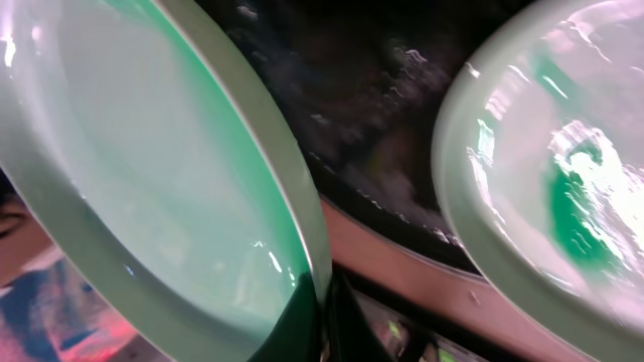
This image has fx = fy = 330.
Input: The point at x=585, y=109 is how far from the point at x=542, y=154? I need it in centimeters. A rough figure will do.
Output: around 3 centimetres
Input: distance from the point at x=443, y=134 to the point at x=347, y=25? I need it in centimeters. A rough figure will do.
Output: around 8 centimetres
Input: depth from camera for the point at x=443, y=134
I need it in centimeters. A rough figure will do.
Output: around 17 centimetres
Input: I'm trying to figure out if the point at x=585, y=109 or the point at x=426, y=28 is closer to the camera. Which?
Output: the point at x=585, y=109
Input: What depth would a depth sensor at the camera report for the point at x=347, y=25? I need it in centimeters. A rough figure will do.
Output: around 18 centimetres
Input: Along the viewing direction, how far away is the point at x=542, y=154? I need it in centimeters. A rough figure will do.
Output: around 15 centimetres
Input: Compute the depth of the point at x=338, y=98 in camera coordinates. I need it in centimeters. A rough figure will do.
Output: around 22 centimetres
